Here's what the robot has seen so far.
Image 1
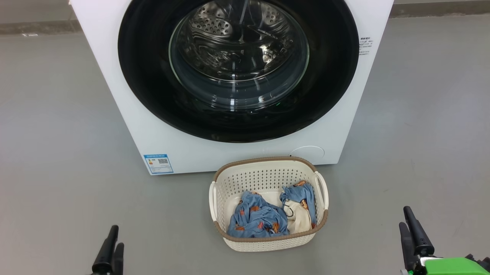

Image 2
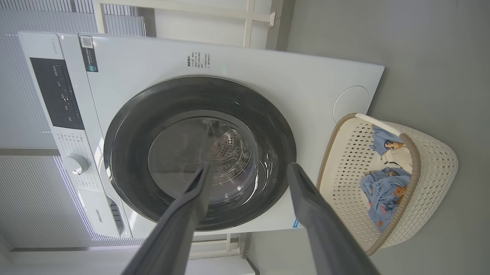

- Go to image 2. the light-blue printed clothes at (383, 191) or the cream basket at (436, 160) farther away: The light-blue printed clothes
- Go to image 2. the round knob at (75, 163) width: 2.0 in
